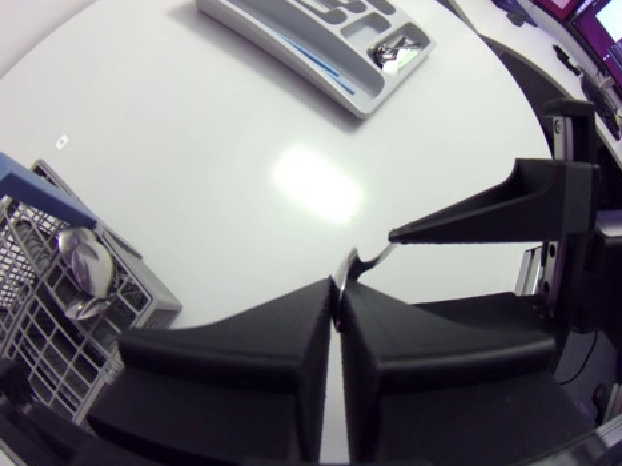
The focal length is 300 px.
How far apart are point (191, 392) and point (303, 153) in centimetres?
32.4

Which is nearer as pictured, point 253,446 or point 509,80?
point 253,446

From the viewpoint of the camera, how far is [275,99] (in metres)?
0.35

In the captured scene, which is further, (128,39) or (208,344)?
(128,39)

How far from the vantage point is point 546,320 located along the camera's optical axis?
11.4cm

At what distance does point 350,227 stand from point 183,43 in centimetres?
34.9

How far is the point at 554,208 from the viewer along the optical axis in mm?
88

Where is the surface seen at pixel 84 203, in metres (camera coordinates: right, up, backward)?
(-0.250, 0.026, -0.262)

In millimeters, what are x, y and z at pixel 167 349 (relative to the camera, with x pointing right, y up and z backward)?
(-22, -18, -41)

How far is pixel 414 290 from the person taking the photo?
0.33m

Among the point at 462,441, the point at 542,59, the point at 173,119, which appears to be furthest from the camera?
the point at 542,59

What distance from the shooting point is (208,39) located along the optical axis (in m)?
0.35

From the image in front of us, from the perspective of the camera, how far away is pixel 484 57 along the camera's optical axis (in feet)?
1.76

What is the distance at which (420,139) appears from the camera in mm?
396

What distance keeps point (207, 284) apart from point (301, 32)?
1.211 ft

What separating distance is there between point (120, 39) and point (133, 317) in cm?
41.9

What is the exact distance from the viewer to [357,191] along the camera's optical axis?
1.140ft
